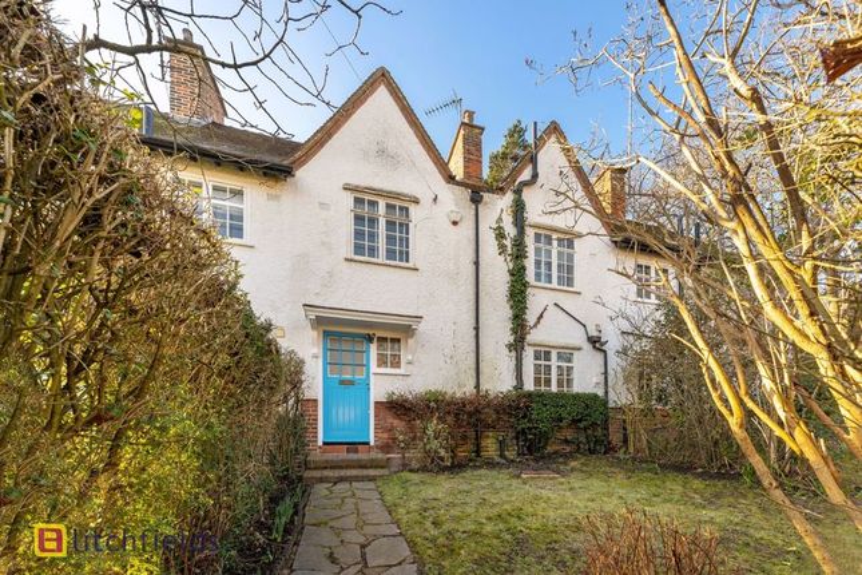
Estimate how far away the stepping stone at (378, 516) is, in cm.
571.9
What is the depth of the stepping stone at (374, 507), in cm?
622.7
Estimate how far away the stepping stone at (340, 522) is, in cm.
552.3
